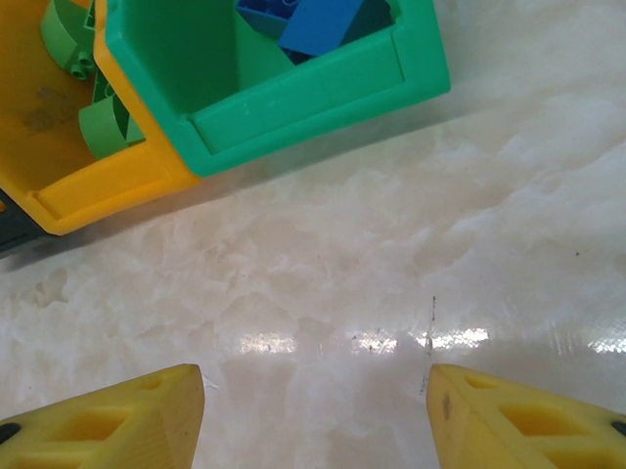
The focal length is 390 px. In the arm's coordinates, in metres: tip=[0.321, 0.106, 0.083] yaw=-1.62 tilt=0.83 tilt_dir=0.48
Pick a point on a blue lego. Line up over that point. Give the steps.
Blue lego: at (323, 24)
Going straight down, the gripper lands at: (401, 363)
Error right in the image ≈ -0.014 m
Error up in the image ≈ 0.138 m
Image right, in the arm's axes = (cos(yaw), sin(yaw)) = (cos(-1.62), sin(-1.62)) = (-0.049, -0.999)
Image up, in the arm's axes = (-sin(yaw), cos(yaw)) = (0.999, -0.049)
Move = error right · image right + error up · image up = -0.014 · (-0.049, -0.999) + 0.138 · (0.999, -0.049) = (0.139, 0.007) m
Goal = tip + move = (0.321, 0.106) + (0.139, 0.007) = (0.460, 0.113) m
Distance to move = √(0.139² + 0.007²) = 0.139 m
Lined up before moving (within 0.02 m)? 0.139 ≥ 0.02, so no
